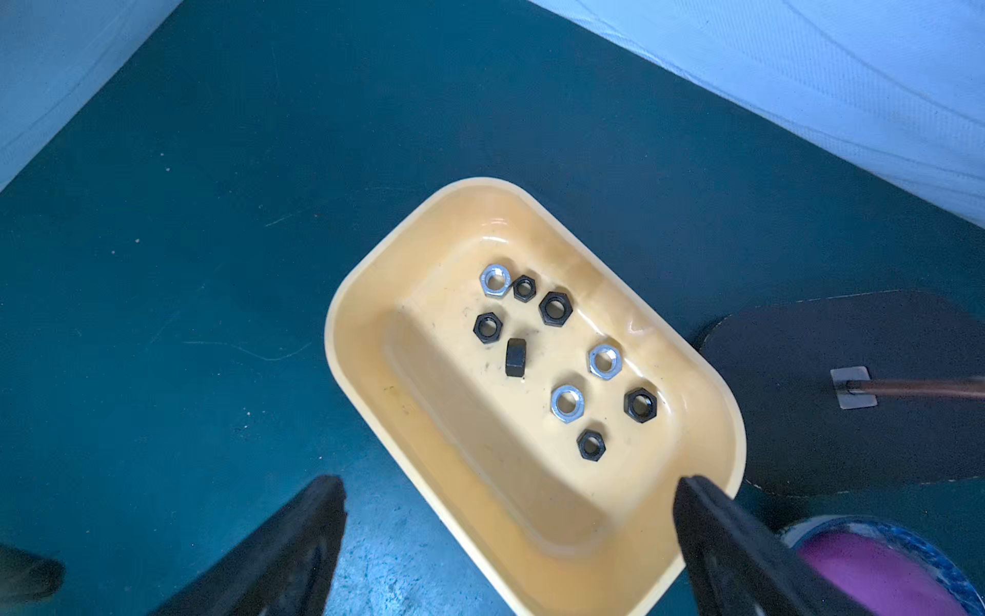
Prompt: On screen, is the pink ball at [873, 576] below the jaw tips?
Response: yes

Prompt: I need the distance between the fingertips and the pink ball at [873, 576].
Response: about 21.5 cm

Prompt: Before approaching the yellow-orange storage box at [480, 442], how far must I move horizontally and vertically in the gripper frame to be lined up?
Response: left by 1.6 cm, down by 11.3 cm

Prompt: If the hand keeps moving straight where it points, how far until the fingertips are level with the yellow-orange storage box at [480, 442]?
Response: about 12.3 cm

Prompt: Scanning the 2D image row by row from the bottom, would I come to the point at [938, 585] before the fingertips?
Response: yes

